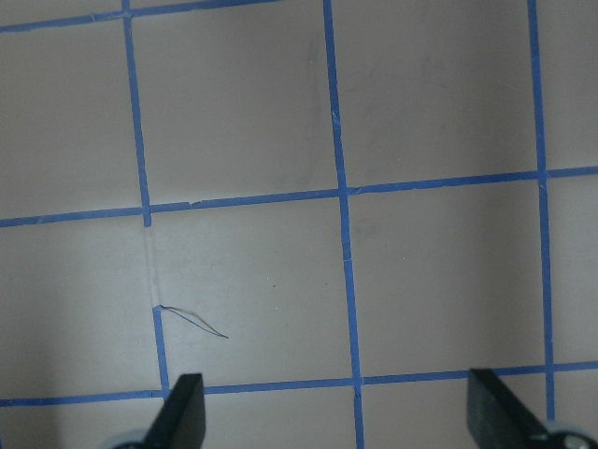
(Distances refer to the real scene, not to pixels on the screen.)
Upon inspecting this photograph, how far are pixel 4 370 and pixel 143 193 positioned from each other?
12.04 inches

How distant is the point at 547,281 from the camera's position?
53.0 cm

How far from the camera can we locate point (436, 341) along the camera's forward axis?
21.36 inches

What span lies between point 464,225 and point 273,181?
0.787 feet

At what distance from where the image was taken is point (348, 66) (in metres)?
0.520

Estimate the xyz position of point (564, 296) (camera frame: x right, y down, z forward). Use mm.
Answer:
(323, 89, 531)

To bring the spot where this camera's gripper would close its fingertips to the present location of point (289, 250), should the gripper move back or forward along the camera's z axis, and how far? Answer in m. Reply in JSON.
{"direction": "forward", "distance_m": 0.381}

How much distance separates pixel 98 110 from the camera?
0.537 meters

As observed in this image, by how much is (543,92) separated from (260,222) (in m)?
0.371

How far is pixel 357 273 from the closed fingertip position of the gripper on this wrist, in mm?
384

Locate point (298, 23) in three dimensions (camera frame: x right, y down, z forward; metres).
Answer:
(-0.003, -0.239, 0.518)

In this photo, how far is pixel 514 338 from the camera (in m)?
0.538

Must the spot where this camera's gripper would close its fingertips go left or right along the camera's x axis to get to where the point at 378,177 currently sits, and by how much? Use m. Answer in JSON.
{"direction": "right", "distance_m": 0.083}

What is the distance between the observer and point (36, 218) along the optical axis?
0.552 metres

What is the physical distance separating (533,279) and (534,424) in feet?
1.561

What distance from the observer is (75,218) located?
0.549 m

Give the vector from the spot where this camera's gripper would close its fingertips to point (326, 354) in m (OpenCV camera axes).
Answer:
(0.021, 0.107, 0.390)

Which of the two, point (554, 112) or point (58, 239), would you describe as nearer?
point (554, 112)

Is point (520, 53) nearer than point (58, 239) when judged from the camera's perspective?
Yes

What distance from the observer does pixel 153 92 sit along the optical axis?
533 millimetres

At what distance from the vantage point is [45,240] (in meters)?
0.554

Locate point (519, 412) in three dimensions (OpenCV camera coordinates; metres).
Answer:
(0.058, 0.050, 0.115)

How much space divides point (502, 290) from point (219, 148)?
38.9cm

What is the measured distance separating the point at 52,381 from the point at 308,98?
0.493 metres
